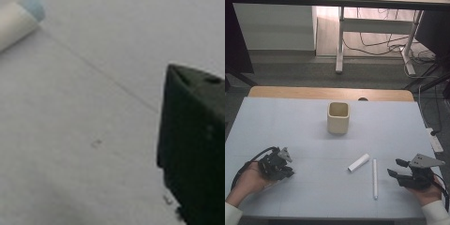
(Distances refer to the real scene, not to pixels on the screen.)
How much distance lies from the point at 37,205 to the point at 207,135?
0.222ft

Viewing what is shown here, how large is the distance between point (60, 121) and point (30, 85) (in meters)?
0.02

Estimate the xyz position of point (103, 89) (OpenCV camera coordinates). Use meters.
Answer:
(-0.003, -0.008, 0.165)

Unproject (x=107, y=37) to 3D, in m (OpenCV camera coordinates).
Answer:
(-0.002, -0.027, 0.179)

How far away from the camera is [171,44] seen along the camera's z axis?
182 millimetres

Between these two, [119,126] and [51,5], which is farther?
[51,5]

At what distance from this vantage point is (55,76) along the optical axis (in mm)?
165

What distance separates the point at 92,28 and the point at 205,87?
0.09 meters

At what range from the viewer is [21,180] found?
0.465 feet

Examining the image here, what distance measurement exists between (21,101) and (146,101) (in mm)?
40

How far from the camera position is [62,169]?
0.15 m

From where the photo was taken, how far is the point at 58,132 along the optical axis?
0.15 meters

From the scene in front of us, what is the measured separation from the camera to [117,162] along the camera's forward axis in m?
0.15

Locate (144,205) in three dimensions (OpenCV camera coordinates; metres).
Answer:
(0.008, 0.026, 0.145)

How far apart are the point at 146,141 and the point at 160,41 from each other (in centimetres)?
4.2

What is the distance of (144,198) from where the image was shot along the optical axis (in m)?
0.15

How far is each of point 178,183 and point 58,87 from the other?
7.4 centimetres

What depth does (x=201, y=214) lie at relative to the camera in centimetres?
9.0

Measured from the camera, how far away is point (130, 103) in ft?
0.54
